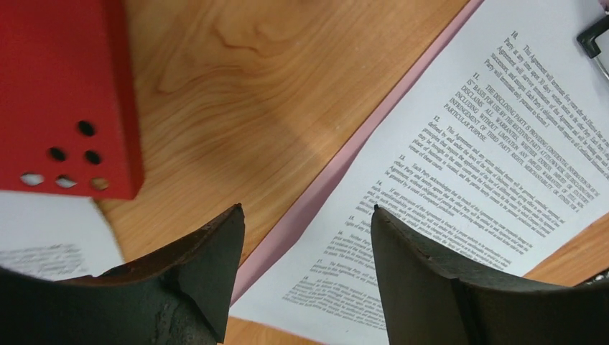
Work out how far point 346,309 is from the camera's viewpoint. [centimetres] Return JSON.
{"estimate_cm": 26.3}

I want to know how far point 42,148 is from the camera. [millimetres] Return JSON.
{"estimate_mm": 142}

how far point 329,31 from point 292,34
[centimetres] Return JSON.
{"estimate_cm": 1.8}

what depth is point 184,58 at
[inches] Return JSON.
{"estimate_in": 5.8}

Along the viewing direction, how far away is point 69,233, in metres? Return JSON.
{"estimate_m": 0.188}

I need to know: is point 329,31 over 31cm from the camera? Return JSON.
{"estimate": false}

